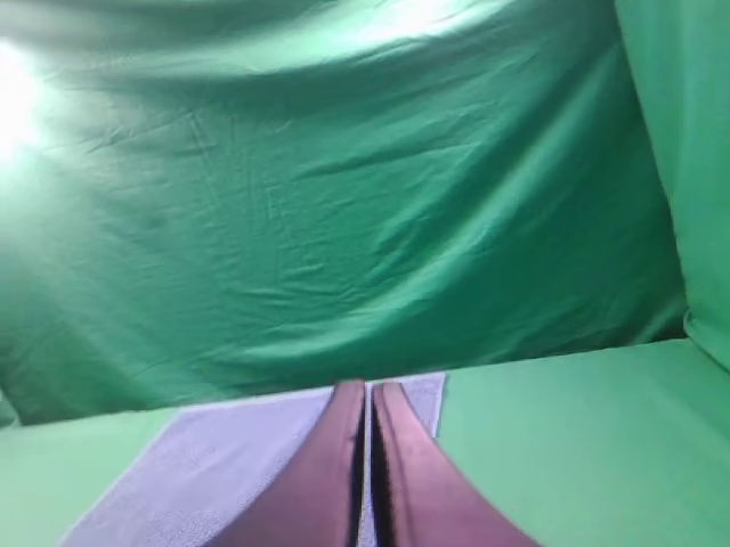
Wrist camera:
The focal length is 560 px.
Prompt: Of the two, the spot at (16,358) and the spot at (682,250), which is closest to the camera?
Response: the spot at (682,250)

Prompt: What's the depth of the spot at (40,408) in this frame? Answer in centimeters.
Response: 95.6 cm

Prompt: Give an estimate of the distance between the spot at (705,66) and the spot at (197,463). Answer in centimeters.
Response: 68.8 cm

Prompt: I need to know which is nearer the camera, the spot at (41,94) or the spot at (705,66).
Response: the spot at (705,66)

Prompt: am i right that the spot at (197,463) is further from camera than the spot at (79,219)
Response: no

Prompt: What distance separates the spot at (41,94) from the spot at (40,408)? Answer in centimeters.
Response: 51.8 cm

